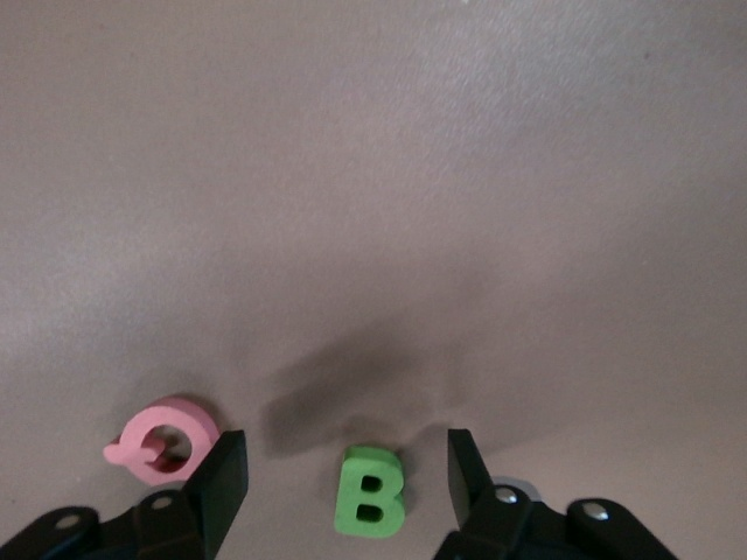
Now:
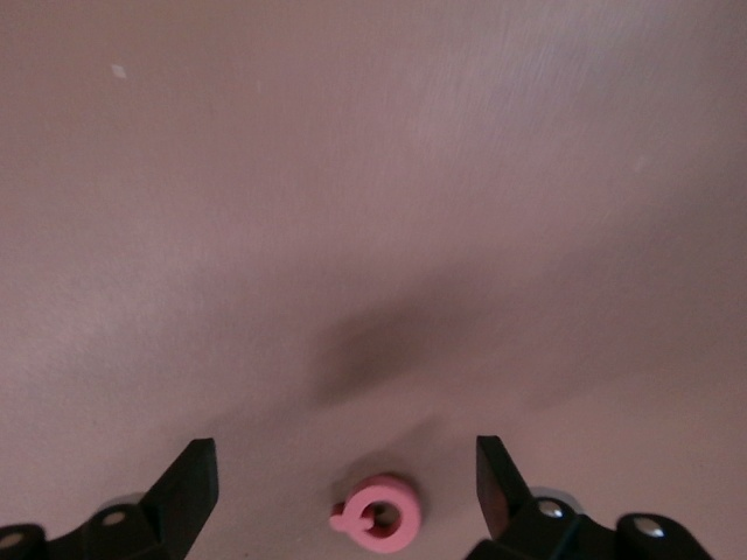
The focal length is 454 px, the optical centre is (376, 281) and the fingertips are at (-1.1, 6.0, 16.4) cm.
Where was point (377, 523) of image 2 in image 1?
[164, 455]
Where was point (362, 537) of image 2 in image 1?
[143, 471]
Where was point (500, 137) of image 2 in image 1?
out of view
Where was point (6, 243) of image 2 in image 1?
out of view
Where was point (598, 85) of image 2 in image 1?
out of view
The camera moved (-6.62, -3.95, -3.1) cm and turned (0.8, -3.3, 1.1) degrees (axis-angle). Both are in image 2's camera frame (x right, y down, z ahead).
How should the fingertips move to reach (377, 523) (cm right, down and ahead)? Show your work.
In image 1: (164, 455)
Lens distortion: small
Corrected for the turn = (164, 455) rotated by (-0.8, 3.3, -1.1) degrees = (197, 462)
Parallax in x = 197 - 377 = -180 px
Pixels from centre = 197 - 376 = -179 px
Depth = (focal length × move right - pixels from centre × move ahead) / parallax = (454 × (-6.62) - (-179) × (-3.1)) / (-180) = (-3005.48 - 554.9) / (-180) = -3560.38 / (-180) = 19.8 cm
Right of the camera ≈ 0.1 cm
Down from the camera ≈ 10.7 cm
From the fingertips = (right, down, depth) - fingertips = (0.1, 10.7, 19.8) - (-1.1, 6.0, 16.4) = (1.2, 4.7, 3.4) cm
If I closed now, would that point be between the fingertips? no
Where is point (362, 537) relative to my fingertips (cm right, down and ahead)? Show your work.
In image 1: (143, 471)
Lens distortion: small
Corrected for the turn = (143, 471) rotated by (-0.8, 3.3, -1.1) degrees = (177, 477)
Parallax in x = 177 - 362 = -185 px
Pixels from centre = 177 - 376 = -199 px
Depth = (focal length × move right - pixels from centre × move ahead) / parallax = (454 × (-6.62) - (-199) × (-3.1)) / (-185) = (-3005.48 - 616.9) / (-185) = -3622.38 / (-185) = 19.6 cm
Right of the camera = (x - centre x) × depth / focal length = (362 - 376) × 19.6 / 454 = -0.6 cm
Down from the camera = (y - centre y) × depth / focal length = (537 - 281) × 19.6 / 454 = 11.1 cm
From the fingertips = (right, down, depth) - fingertips = (-0.6, 11.1, 19.6) - (-1.1, 6.0, 16.4) = (0.5, 5.1, 3.2) cm
If I closed now, would that point be between the fingertips? no
